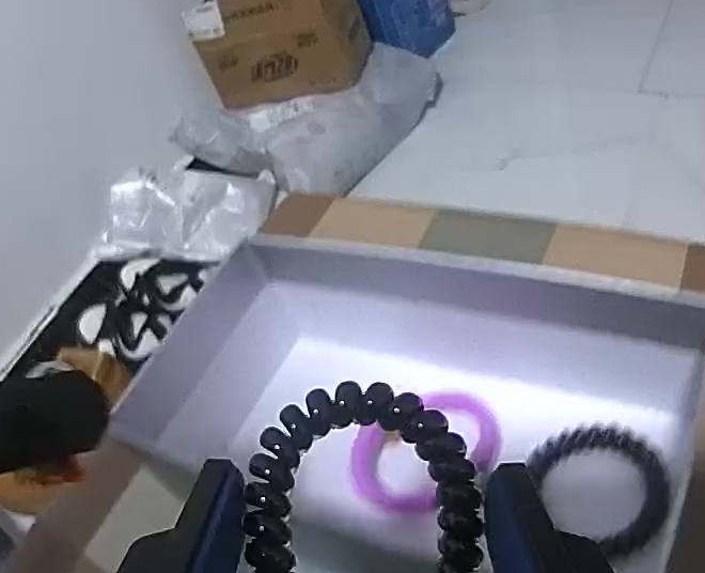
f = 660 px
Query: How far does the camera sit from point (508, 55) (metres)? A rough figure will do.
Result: 1.27m.
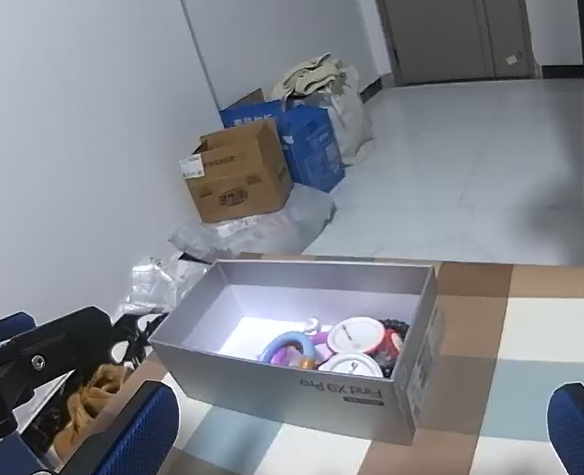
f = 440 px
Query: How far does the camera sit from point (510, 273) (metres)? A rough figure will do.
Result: 0.33m.
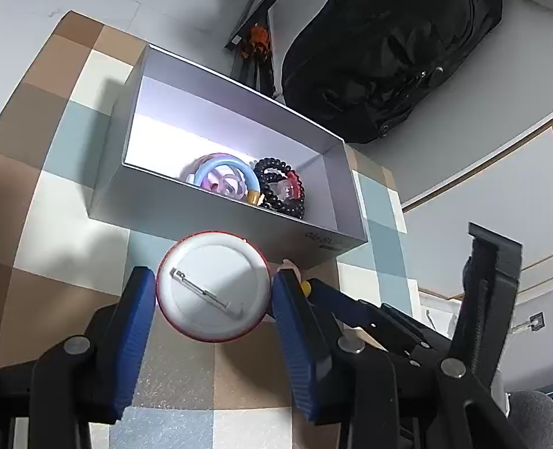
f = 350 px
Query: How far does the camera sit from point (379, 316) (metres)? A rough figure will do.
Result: 0.24m.
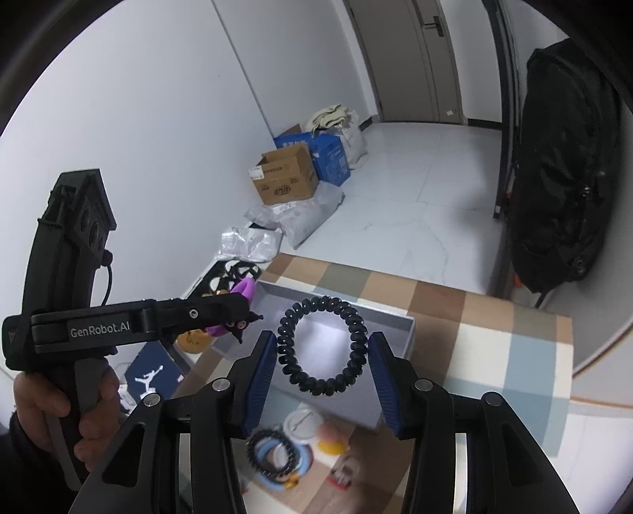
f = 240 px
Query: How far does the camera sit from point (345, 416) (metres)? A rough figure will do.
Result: 0.16m.
